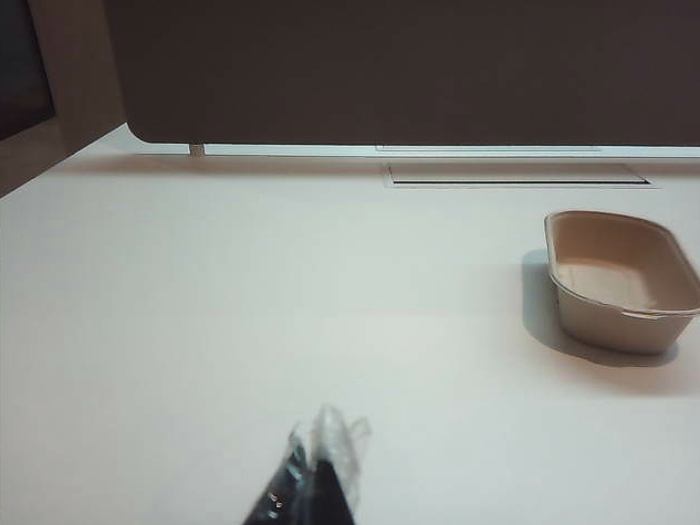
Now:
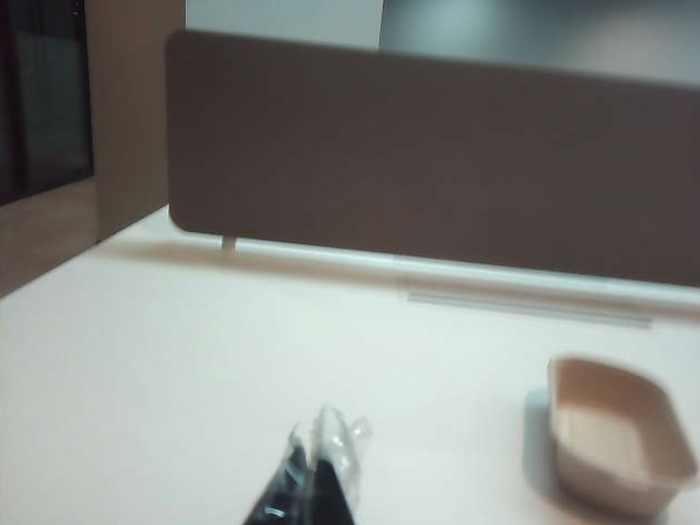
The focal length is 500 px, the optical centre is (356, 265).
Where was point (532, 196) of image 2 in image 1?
[517, 55]
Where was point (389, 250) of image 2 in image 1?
[369, 136]
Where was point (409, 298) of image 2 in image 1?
[393, 184]
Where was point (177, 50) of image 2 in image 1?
out of view
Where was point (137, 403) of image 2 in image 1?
[115, 305]
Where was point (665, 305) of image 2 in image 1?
[661, 162]
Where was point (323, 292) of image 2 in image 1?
[303, 185]
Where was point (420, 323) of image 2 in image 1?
[408, 203]
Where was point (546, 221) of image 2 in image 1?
[534, 83]
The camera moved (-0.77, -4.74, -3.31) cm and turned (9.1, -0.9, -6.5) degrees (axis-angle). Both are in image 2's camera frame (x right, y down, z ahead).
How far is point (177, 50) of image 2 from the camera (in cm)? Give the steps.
Match in image 1: out of view, so can't triangulate
Depth ≈ 76.4 cm
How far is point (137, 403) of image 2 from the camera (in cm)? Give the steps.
Match in image 1: (115, 305)
Lens distortion: small
Corrected for the turn = (115, 305) rotated by (-9.1, 0.9, 6.5) degrees = (112, 358)
Shift in y = 358 - 403 = -45 px
Pixels from centre = 358 - 265 = 93 px
Depth = (focal length × move down - pixels from centre × move ahead) / shift = (500 × (-4.74) - 93 × (-3.31)) / (-45) = (-2370 - (-307.83)) / (-45) = -2062.17 / (-45) = 45.8 cm
